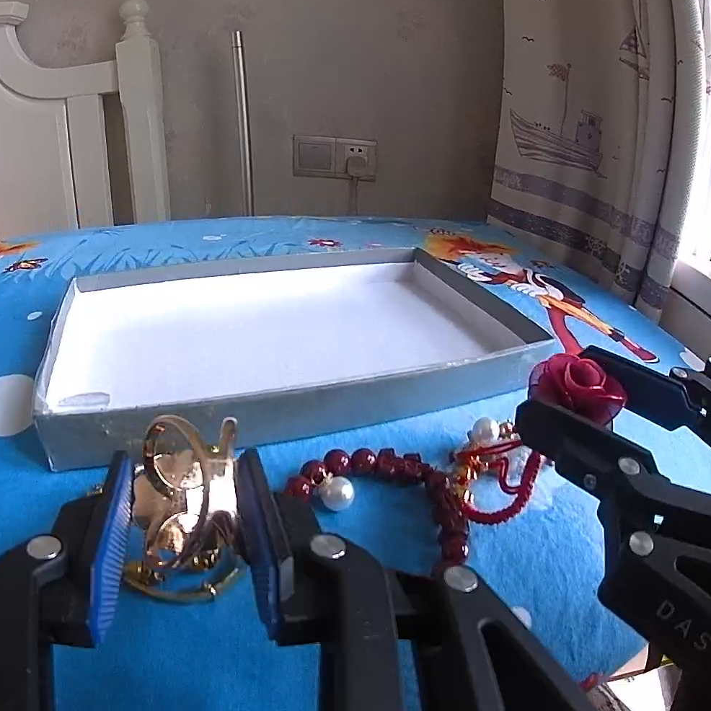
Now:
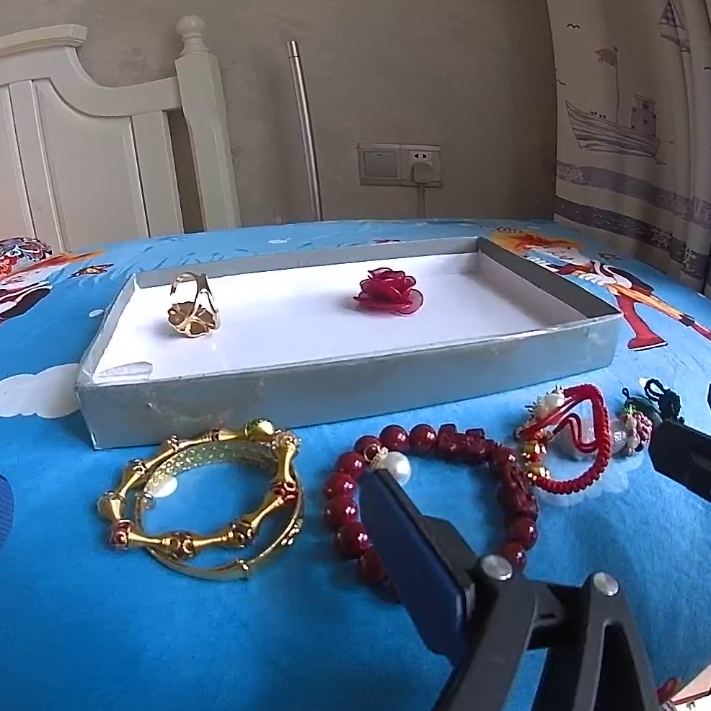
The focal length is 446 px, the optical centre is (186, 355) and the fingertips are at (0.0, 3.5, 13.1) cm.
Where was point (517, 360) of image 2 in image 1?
[453, 382]
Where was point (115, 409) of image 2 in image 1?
[71, 434]
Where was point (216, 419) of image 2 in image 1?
[168, 441]
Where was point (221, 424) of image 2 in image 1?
[174, 446]
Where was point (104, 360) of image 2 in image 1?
[54, 378]
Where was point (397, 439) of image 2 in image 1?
[340, 463]
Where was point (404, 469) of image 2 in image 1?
[348, 492]
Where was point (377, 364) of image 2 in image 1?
[323, 391]
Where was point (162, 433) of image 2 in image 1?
[114, 454]
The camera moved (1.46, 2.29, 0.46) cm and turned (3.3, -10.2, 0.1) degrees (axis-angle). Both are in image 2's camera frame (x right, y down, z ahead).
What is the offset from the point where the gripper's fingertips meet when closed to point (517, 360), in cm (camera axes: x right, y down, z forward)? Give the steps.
Match in image 1: (453, 382)
Lens distortion: too large to triangulate
Estimated depth ≈ 16.7 cm
Right of the camera ≈ 15.5 cm
Down from the camera ≈ 0.2 cm
Offset = (right, down, depth) - fingertips = (15.5, 0.2, 16.7) - (0.0, 3.5, 13.1) = (15.5, -3.3, 3.6) cm
Between the fingers? no
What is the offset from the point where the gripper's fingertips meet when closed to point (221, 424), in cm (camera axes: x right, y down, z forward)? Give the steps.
Match in image 1: (174, 446)
Lens distortion: small
Without the rotation = (174, 446) rotated by (-3.3, 10.2, -0.1) degrees = (255, 474)
Shift in y = 474 - 424 = 50 px
Pixels from centre = 474 - 355 = 119 px
Depth = (focal length · move down - pixels from centre · move ahead) / shift = (446 · 2.29 - 119 · 0.46) / 50 = (1021.34 - 54.74) / 50 = 966.6 / 50 = 19.3 cm
Right of the camera = (x - centre x) · depth / focal length = (221 - 186) · 19.3 / 446 = 1.5 cm
Down from the camera = (y - centre y) · depth / focal length = (424 - 355) · 19.3 / 446 = 3.0 cm
Offset = (right, down, depth) - fingertips = (1.5, 3.0, 19.3) - (0.0, 3.5, 13.1) = (1.5, -0.5, 6.2) cm
Between the fingers? no
